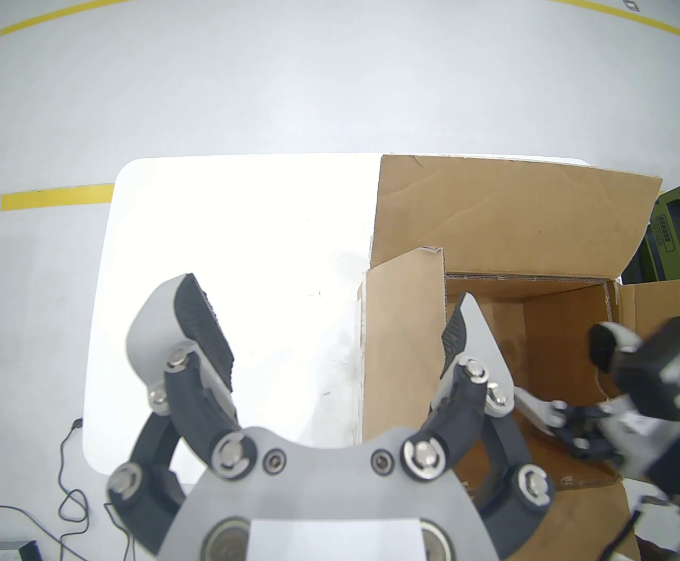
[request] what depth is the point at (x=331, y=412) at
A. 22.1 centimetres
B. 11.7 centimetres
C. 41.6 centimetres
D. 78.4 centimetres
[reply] C. 41.6 centimetres
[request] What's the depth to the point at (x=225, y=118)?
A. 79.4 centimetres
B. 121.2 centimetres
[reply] B. 121.2 centimetres
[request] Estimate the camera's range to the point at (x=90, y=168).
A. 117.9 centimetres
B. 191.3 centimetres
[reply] A. 117.9 centimetres
